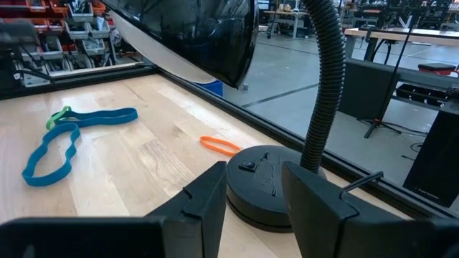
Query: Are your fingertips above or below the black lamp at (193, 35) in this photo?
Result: Below
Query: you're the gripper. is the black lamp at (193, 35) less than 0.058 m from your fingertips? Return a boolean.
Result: False
